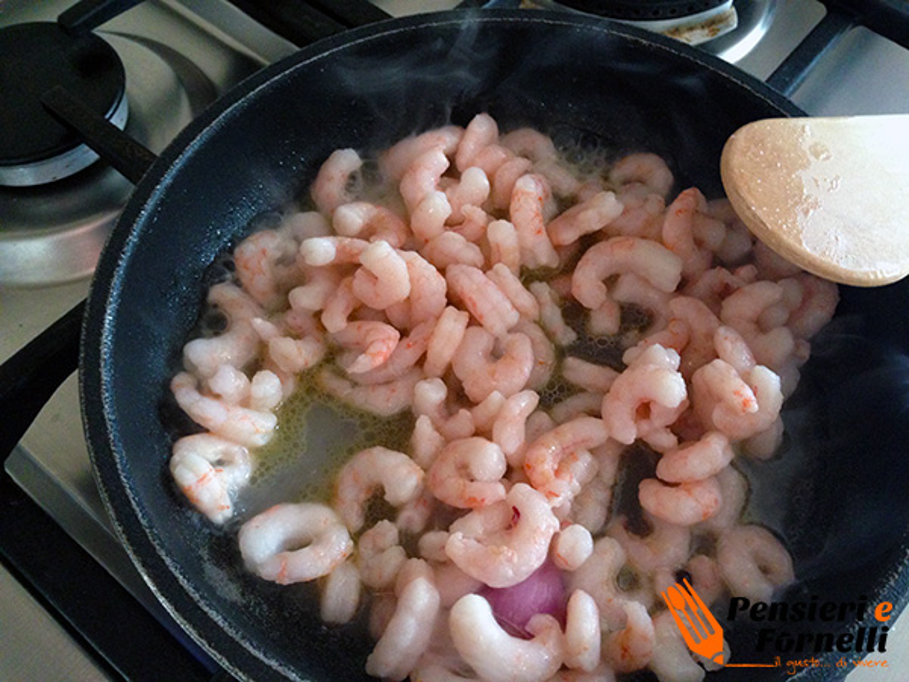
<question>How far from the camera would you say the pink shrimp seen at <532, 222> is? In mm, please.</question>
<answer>Roughly 468 millimeters from the viewpoint.</answer>
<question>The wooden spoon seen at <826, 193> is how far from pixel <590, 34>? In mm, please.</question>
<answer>I get 109 millimeters.</answer>
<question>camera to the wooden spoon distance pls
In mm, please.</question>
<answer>Maybe 412 millimeters.</answer>
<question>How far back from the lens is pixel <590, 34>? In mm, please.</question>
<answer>Roughly 470 millimeters.</answer>
